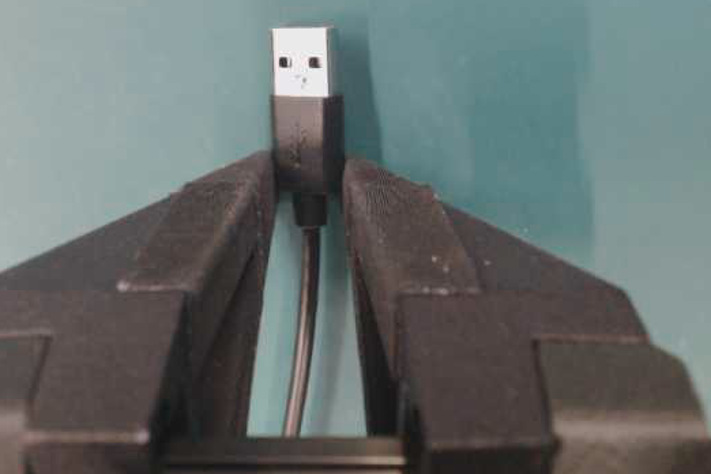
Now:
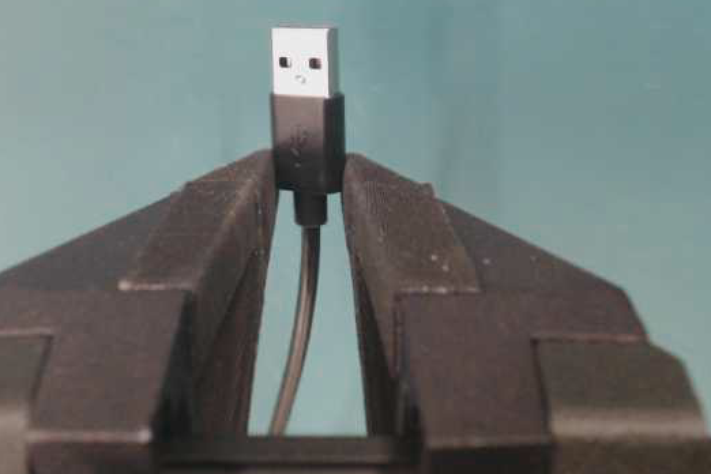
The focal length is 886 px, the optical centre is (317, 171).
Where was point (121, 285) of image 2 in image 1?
on the gripper
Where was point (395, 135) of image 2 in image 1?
[460, 114]
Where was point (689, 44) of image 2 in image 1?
out of view
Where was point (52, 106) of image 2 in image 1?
[36, 114]
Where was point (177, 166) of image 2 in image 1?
[191, 175]
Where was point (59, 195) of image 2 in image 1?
[55, 221]
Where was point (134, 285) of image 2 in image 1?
on the gripper
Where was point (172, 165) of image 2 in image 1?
[184, 174]
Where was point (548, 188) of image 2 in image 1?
[670, 167]
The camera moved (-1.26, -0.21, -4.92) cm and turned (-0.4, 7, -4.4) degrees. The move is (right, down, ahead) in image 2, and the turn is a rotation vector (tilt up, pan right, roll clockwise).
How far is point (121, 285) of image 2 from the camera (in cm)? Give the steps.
Same point in image 1: it moves with the camera, so can't triangulate
Depth by eye ≈ 8.5 cm
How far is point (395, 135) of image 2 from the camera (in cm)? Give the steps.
Same point in image 1: (460, 114)
Lens distortion: small
With the camera's turn undone = (460, 114) rotated by (0.4, -7, 4.4) degrees = (355, 115)
Shift in x = 355 - 395 = -40 px
Pixels from centre = 355 - 317 = 38 px
Depth = (focal length · move right - pixels from centre · move ahead) / shift = (886 · (-1.26) - 38 · (-4.92)) / (-40) = (-1116.36 - (-186.96)) / (-40) = -929.4 / (-40) = 23.2 cm
